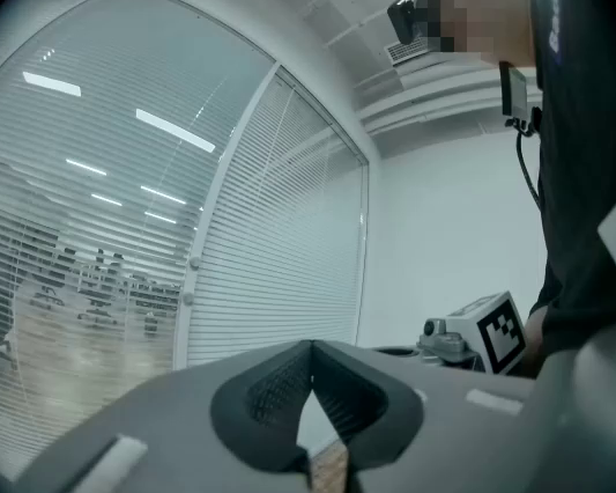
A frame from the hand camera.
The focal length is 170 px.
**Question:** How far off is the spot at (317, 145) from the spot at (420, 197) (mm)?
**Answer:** about 812 millimeters

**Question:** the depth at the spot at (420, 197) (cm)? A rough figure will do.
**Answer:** about 110 centimeters

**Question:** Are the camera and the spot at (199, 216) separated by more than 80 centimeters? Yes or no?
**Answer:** no

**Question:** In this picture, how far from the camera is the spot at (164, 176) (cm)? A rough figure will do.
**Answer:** about 36 centimeters

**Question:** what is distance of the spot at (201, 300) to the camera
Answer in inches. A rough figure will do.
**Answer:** about 17 inches

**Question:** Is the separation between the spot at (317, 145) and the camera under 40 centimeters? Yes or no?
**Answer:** no

